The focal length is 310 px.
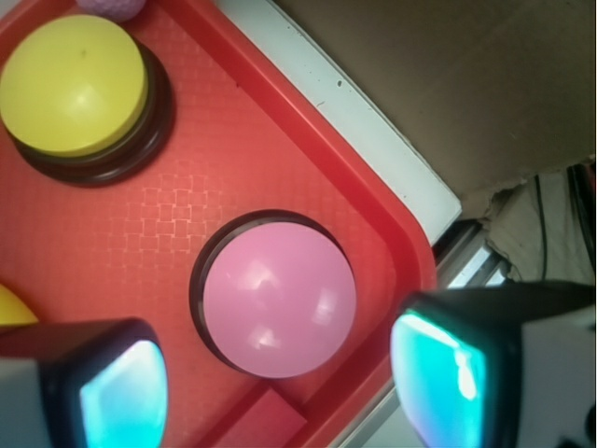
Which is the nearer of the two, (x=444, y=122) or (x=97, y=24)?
(x=97, y=24)

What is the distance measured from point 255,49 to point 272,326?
0.143 metres

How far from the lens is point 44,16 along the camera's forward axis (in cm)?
15.6

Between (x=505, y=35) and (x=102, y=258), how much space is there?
214mm

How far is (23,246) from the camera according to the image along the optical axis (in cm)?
15.0

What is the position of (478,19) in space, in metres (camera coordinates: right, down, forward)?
(0.083, -0.089, 0.120)

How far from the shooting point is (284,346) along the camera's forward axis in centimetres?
13.3

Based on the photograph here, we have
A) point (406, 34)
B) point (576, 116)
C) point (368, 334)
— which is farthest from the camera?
point (368, 334)

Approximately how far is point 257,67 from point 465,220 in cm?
15.9

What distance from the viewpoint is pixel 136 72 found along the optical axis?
0.443 feet

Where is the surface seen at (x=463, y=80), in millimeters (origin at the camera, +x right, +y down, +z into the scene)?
(89, -73, 145)

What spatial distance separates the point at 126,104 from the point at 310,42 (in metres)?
0.121

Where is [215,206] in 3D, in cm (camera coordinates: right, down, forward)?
(-3.7, -1.2, 16.9)

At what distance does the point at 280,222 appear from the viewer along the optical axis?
13.9 cm

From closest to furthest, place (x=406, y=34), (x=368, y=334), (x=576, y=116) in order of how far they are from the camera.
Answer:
(x=576, y=116) → (x=406, y=34) → (x=368, y=334)

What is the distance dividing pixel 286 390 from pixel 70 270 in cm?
13.2

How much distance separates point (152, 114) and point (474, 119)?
16.4cm

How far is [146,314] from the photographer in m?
0.158

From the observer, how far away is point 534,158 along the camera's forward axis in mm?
145

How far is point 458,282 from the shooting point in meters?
0.180

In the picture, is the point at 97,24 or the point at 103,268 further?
the point at 103,268

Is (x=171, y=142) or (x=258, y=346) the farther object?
(x=171, y=142)

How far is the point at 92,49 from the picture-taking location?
0.422ft
